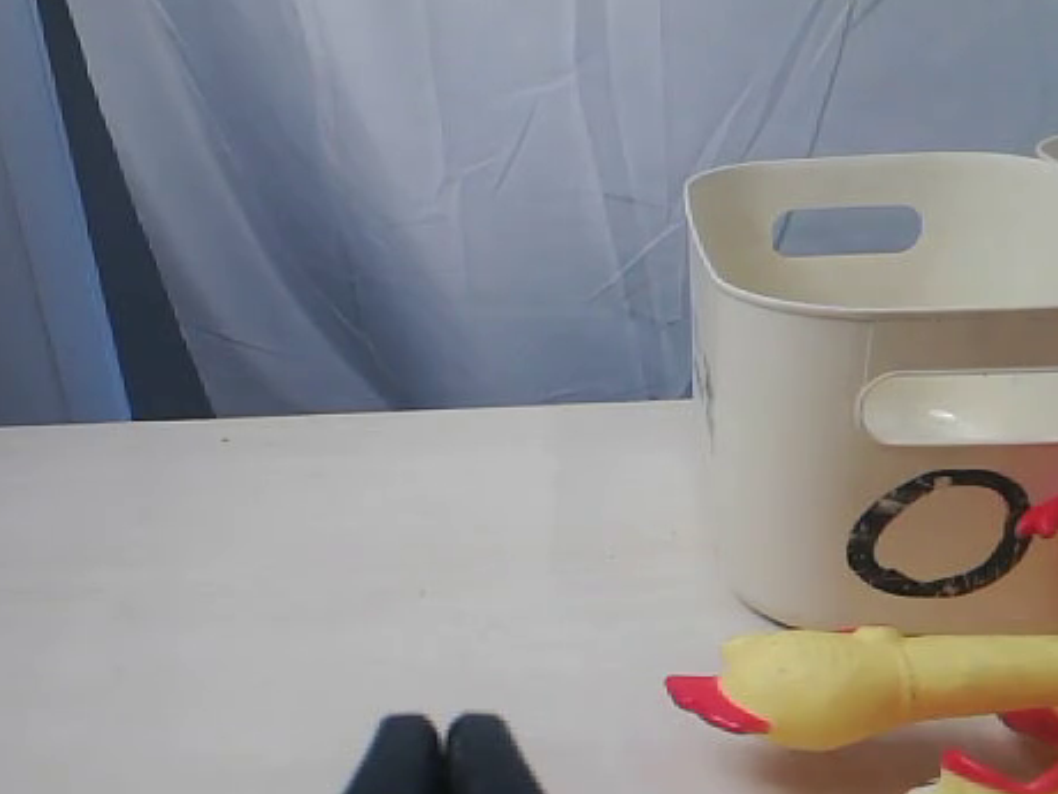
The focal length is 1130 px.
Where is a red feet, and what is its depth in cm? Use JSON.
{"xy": [695, 693], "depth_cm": 38.4}
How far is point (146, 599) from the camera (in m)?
0.538
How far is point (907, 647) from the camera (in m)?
0.371
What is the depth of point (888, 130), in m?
0.754
